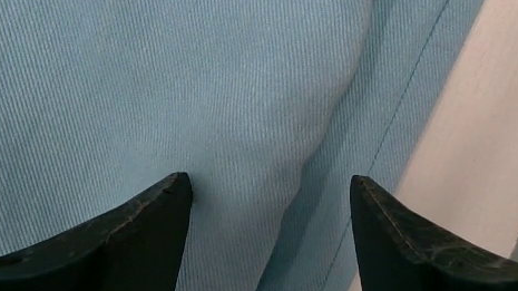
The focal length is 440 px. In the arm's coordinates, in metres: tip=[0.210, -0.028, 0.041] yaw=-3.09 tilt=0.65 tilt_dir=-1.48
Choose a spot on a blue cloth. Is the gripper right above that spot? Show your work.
Blue cloth: pixel (250, 29)
Where the gripper would land: (269, 184)
Offset right in the picture ≈ -0.007 m
Offset up in the picture ≈ 0.051 m
Picture right, in the arm's axes = (cos(yaw), sin(yaw)) = (cos(-3.09), sin(-3.09)) = (-0.999, -0.052)
Picture up, in the arm's axes = (-sin(yaw), cos(yaw)) = (0.052, -0.999)
Move = offset right × picture right + offset up × picture up = -0.007 × (-0.999, -0.052) + 0.051 × (0.052, -0.999) = (0.010, -0.051) m
New position = tip + move = (0.210, -0.028) + (0.010, -0.051) = (0.220, -0.079) m
Length of the move = √(0.010² + (-0.051)²) = 0.052 m
Lined up (within 0.02 m)? 0.052 ≥ 0.02, so no
